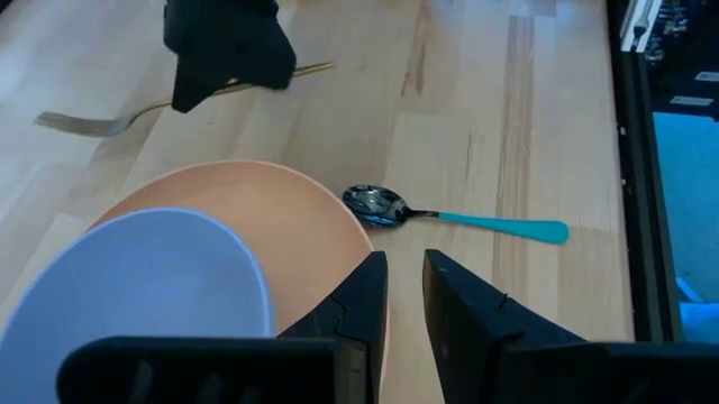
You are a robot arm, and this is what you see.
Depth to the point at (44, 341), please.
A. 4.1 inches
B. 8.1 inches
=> B. 8.1 inches
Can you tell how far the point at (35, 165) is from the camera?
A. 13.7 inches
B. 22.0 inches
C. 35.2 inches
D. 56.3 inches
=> A. 13.7 inches
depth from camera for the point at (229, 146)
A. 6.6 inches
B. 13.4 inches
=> B. 13.4 inches
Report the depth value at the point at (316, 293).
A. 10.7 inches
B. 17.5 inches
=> A. 10.7 inches
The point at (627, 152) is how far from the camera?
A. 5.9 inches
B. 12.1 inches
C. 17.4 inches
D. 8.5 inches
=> B. 12.1 inches
